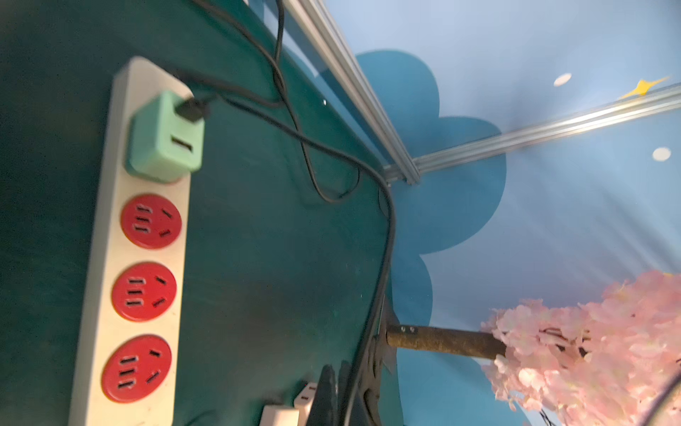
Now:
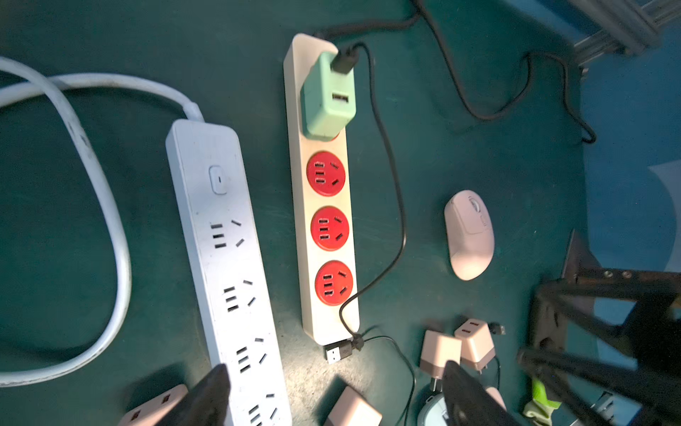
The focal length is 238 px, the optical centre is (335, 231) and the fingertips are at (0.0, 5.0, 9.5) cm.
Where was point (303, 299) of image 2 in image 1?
[75, 399]
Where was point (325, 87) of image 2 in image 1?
[162, 126]
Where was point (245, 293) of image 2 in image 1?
out of view
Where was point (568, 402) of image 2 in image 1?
out of view
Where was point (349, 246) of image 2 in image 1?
[173, 315]
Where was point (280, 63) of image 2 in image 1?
[109, 76]
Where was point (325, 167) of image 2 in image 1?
[152, 213]
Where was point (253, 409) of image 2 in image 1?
out of view
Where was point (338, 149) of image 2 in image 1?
[176, 196]
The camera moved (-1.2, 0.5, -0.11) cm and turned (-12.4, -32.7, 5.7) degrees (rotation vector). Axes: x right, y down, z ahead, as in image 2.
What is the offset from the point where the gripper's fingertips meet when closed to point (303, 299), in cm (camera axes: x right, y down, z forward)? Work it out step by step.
Match in image 1: (75, 399)
Lens distortion: small, but non-square pixels can throw off triangulation
Depth by eye ≈ 21.2 cm
Right of the camera ≈ -2.9 cm
Down from the camera ≈ 5.6 cm
Offset = (right, down, depth) - fingertips = (-2.9, 5.6, 21.2) - (0.0, 5.0, 9.5) = (-2.9, 0.6, 11.7) cm
Is that point where the fingertips would close? no
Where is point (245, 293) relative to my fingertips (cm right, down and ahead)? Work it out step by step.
Match in image 1: out of view, so can't triangulate
Depth by eye ≈ 17.0 cm
Right of the camera ≈ -6.4 cm
Down from the camera ≈ 4.1 cm
Offset = (right, down, depth) - fingertips = (-6.4, 4.1, 17.0) - (0.0, 5.0, 9.5) = (-6.4, -0.9, 7.5) cm
Is that point where the fingertips would close? no
